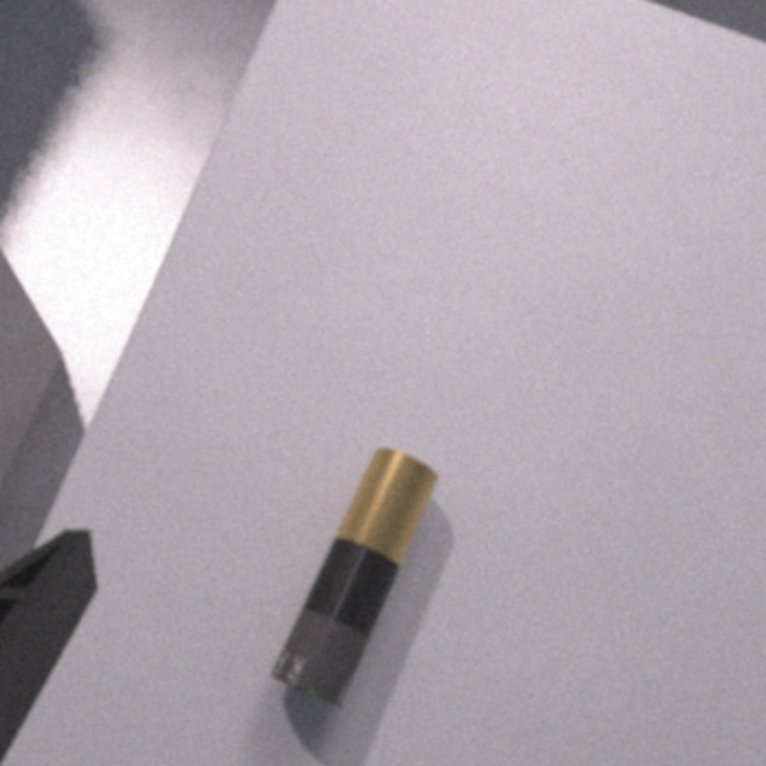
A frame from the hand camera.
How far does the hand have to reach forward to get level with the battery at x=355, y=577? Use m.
0.109 m.

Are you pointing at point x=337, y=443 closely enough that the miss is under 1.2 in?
Nope.

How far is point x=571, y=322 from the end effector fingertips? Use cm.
19.6 cm.

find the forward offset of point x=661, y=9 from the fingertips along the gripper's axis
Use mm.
281 mm.

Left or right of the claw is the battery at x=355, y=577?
Left.

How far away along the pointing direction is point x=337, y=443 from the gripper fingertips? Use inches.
6.0 in.

